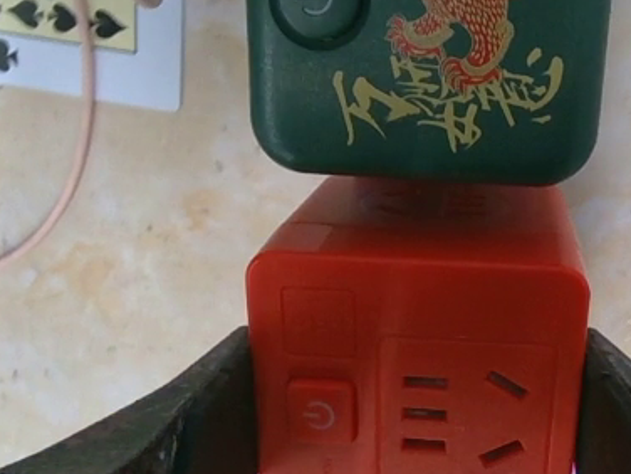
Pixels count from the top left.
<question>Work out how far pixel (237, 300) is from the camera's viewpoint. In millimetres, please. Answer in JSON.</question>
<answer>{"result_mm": 237}</answer>
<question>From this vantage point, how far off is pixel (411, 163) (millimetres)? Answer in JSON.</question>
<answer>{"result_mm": 115}</answer>
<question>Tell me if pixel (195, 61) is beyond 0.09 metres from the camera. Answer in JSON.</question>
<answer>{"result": true}</answer>
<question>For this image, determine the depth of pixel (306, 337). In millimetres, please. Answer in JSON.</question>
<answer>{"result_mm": 127}</answer>
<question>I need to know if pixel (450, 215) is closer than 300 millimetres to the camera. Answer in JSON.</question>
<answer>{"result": true}</answer>
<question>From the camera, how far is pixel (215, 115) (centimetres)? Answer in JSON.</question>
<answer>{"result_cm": 22.0}</answer>
